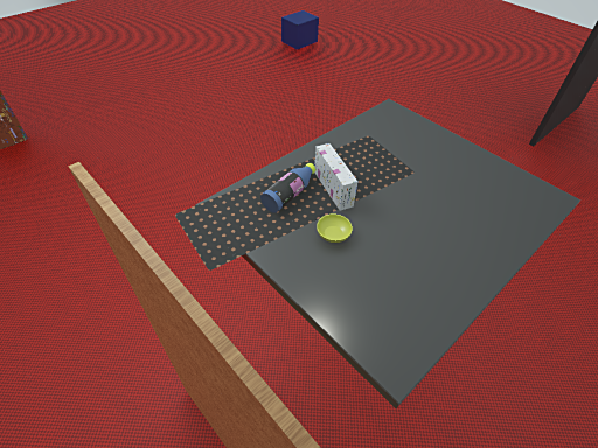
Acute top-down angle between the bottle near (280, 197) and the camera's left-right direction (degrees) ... 52
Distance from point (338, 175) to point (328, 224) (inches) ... 4.8
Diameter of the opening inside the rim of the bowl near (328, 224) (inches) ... 3.2
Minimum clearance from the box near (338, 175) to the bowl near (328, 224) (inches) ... 1.5
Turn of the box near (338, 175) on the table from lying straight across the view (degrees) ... 68
